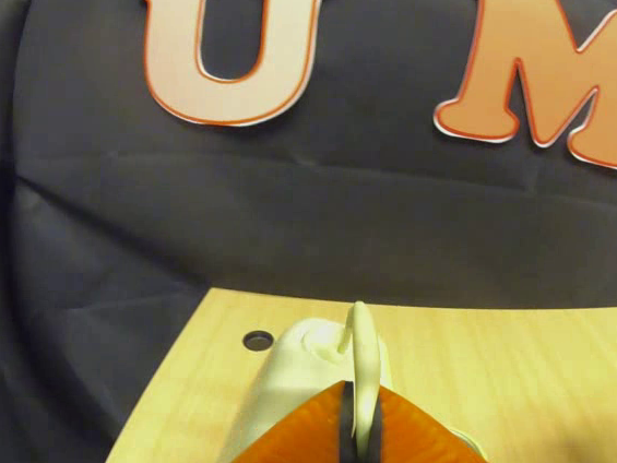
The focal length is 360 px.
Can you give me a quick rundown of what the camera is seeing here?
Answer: The view looks across a light wood table toward a black fabric backdrop with big cut-out letters on it. A pale, rounded object sits on the table, and orange gripper parts come up from the bottom edge.
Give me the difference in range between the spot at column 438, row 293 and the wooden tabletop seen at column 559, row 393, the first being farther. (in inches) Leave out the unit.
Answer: 9
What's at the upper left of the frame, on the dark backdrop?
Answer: It's a large pale letter U with an orange border.
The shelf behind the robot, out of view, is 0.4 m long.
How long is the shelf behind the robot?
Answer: The shelf behind the robot is 0.4 m long.
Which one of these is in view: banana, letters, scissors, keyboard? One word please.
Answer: Letters
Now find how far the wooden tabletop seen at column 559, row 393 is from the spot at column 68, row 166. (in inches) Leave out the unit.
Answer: 42
